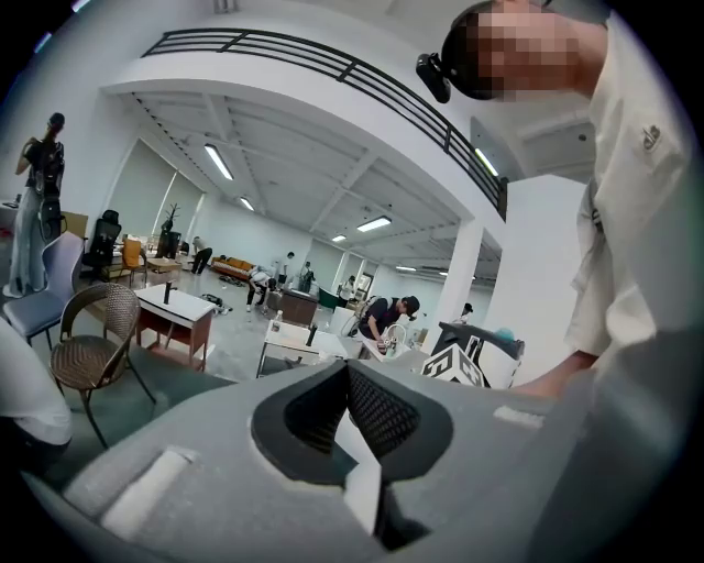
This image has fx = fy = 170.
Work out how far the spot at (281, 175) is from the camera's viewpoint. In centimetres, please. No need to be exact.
287 centimetres.

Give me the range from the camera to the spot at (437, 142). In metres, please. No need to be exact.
1.65 metres.

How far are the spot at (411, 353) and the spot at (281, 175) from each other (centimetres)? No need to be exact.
365 centimetres.

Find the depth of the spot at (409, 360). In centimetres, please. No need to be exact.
108 centimetres.

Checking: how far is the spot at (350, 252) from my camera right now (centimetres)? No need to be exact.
455 centimetres.

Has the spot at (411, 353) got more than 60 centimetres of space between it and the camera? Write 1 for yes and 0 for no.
1

